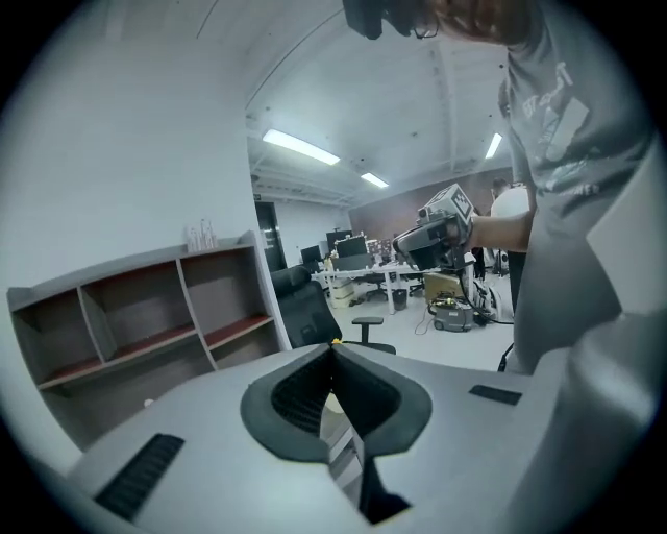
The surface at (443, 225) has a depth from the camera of 0.212 m.
